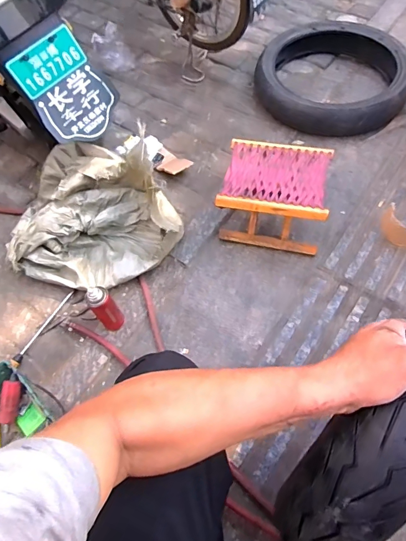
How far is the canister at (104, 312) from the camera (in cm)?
99.9
